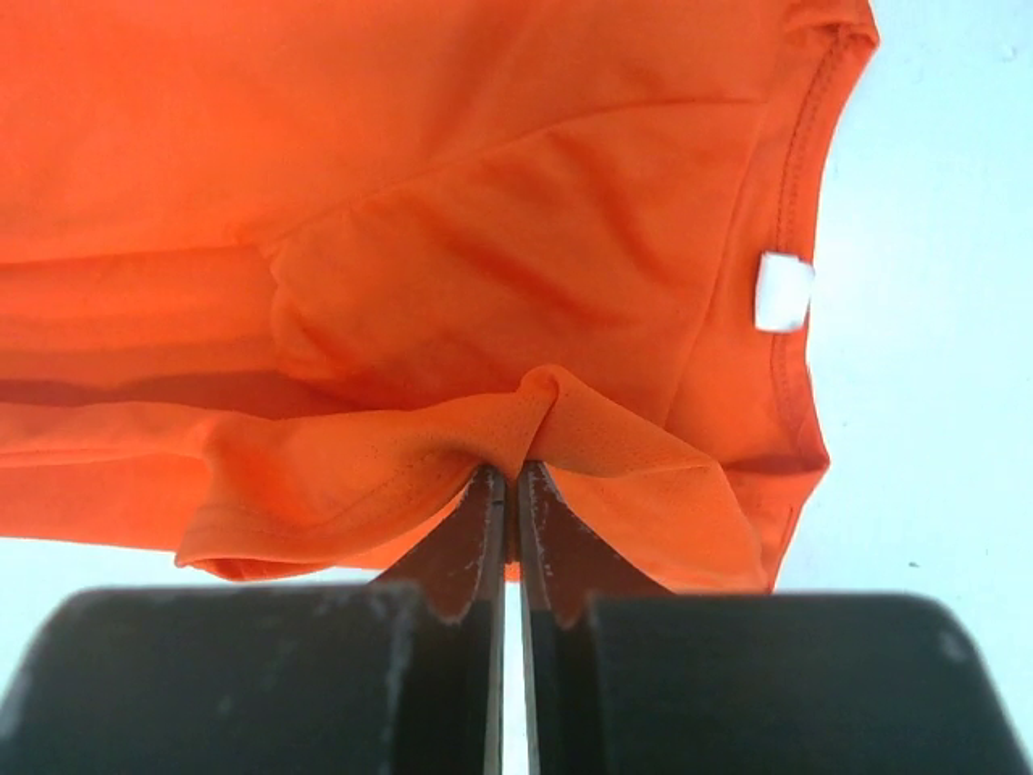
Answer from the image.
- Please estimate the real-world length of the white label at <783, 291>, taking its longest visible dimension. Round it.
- I'd say 3 centimetres.
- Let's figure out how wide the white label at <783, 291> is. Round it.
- Approximately 2 centimetres.
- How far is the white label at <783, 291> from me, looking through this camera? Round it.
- Approximately 22 centimetres.
